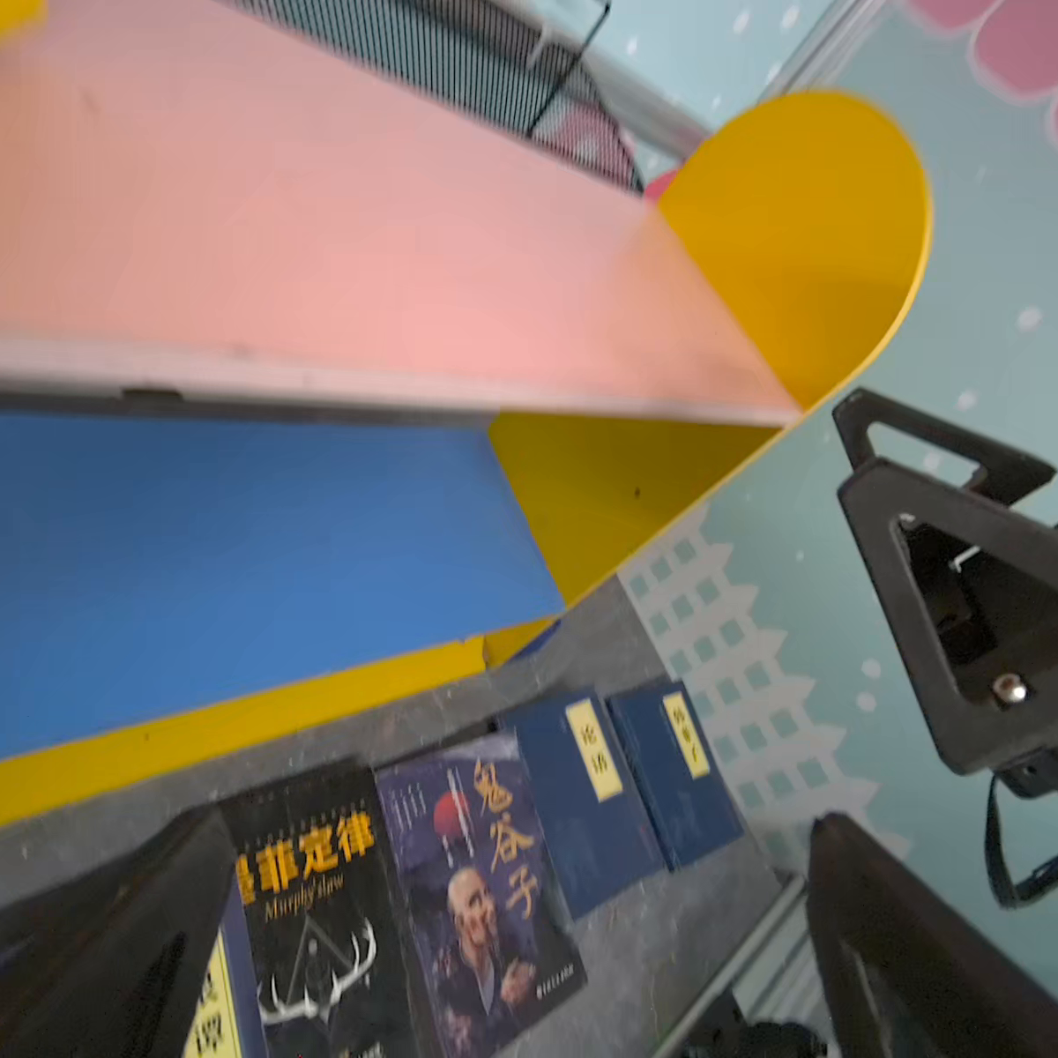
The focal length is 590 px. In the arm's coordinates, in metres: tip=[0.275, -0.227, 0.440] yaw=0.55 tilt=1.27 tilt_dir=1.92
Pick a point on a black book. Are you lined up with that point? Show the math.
Black book: pixel (315, 861)
Going straight down, the gripper lands at: (427, 886)
Gap right in the picture ~ 0.090 m, after correcting for the viewing angle (in raw pixels, the point is left of the landing spot)
Gap up in the picture ~ 0.096 m
Picture right, in the arm's axes = (cos(yaw), sin(yaw)) = (cos(0.55), sin(0.55)) = (0.853, 0.523)
Picture up, in the arm's axes = (-sin(yaw), cos(yaw)) = (-0.523, 0.853)
Move = gap right * picture right + gap up * picture up = 0.090 * (0.853, 0.523) + 0.096 * (-0.523, 0.853) = (0.027, 0.129) m
Target = tip + move = (0.275, -0.227) + (0.027, 0.129) = (0.302, -0.098) m
Length of the move = sqrt(0.027**2 + 0.129**2) = 0.132 m
Lined up (within 0.02 m)? 0.132 >= 0.02, so no
